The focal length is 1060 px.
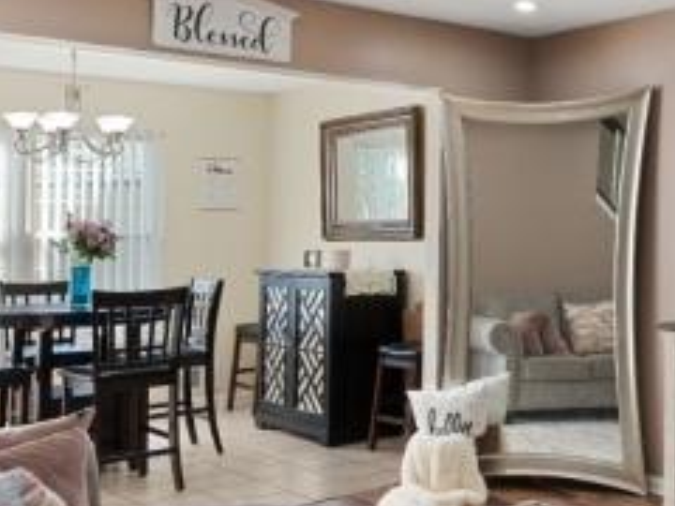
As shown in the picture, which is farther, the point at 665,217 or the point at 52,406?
the point at 52,406

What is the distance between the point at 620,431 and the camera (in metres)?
4.95

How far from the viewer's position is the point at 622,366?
497cm

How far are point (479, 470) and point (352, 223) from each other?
8.54 ft

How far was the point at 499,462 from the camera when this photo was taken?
17.3ft

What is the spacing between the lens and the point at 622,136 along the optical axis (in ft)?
16.5

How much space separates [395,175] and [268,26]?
2215 millimetres

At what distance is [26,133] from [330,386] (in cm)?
264

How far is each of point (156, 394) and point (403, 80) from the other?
3.86m

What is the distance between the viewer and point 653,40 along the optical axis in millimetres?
4972

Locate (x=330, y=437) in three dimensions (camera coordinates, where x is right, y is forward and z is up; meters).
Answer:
(-0.02, 6.64, -1.12)

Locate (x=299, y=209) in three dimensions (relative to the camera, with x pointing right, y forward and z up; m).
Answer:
(-0.21, 8.18, 0.30)

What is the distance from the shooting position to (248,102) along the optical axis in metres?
8.55

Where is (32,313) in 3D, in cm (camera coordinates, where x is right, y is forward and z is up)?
(-138, 570, -31)

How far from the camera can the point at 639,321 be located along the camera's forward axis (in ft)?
16.3

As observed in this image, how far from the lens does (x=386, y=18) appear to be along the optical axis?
5258 mm

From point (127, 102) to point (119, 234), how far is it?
0.91 meters

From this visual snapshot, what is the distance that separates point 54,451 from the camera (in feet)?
9.35

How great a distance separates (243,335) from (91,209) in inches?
50.8
